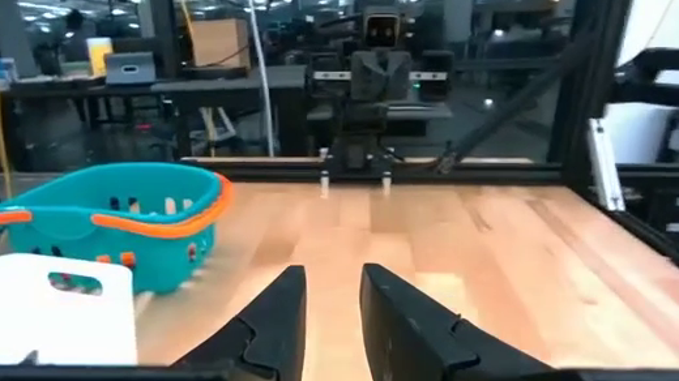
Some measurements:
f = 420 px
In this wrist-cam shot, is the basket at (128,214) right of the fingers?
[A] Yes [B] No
B
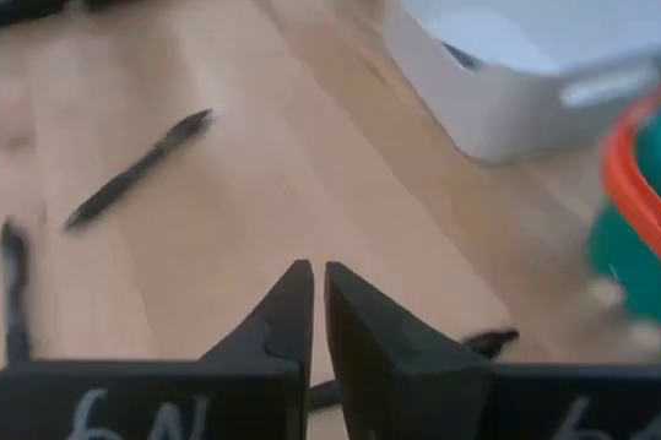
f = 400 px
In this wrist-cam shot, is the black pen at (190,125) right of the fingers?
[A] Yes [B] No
B
